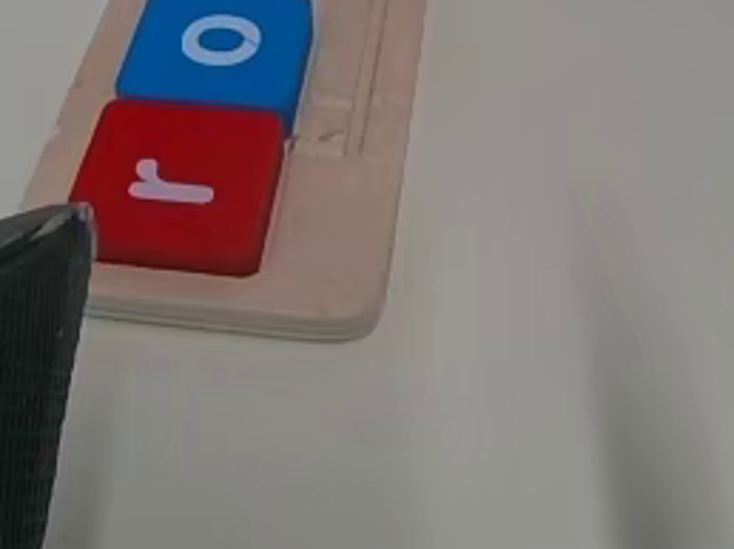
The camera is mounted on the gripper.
1. Jaw opening for the red block at (174, 177), in mm? Reply in plain English.
Just about 34 mm.
2. Please tell me the depth of the red block at (174, 177) as seen from the camera. (in mm) Reply in plain English.
Somewhere near 189 mm.
3. Based on this photo, what's the distance between the blue tile at (211, 46) and the red block at (174, 177), in mm? Reply in plain English.
About 32 mm apart.
